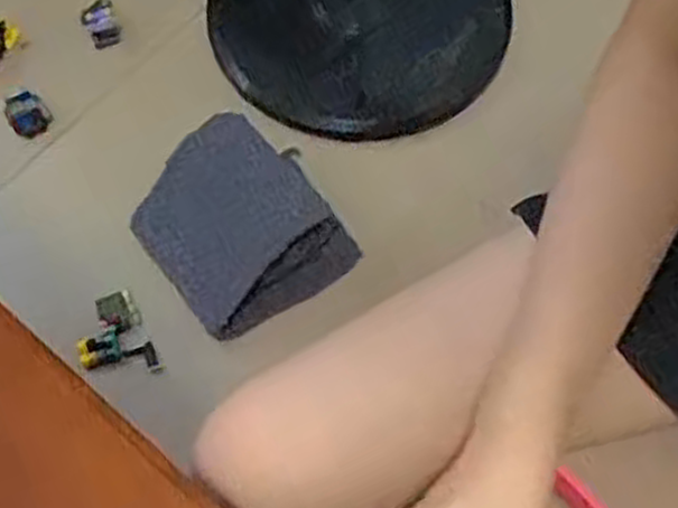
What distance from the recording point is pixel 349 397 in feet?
1.590

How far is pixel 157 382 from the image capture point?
971 millimetres

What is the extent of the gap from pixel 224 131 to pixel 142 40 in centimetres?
23.1

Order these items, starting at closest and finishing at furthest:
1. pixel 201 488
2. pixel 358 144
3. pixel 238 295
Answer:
1. pixel 201 488
2. pixel 238 295
3. pixel 358 144

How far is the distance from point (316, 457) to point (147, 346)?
532 mm

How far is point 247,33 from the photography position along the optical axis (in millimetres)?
1120

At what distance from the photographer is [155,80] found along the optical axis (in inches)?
43.83

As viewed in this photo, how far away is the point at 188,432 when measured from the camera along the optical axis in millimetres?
960

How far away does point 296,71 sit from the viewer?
111.9 centimetres

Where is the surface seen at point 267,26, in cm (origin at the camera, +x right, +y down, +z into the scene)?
(-9.0, -28.7, 112.2)

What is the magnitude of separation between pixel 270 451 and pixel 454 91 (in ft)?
2.437

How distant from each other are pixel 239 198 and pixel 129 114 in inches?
9.36

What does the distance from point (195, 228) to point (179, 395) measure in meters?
0.184

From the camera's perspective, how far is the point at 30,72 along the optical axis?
1.090 metres

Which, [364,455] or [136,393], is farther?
[136,393]

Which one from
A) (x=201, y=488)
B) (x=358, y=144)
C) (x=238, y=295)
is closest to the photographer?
(x=201, y=488)

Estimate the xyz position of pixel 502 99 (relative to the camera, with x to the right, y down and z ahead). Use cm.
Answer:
(20.6, -19.6, 114.6)

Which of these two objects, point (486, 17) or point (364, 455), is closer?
point (364, 455)

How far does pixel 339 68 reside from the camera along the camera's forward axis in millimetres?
1122

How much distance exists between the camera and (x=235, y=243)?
0.941 metres

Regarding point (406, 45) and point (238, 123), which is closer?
point (238, 123)

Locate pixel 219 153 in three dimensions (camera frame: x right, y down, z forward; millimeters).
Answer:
(-133, -111, 984)

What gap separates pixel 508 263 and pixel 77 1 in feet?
4.548
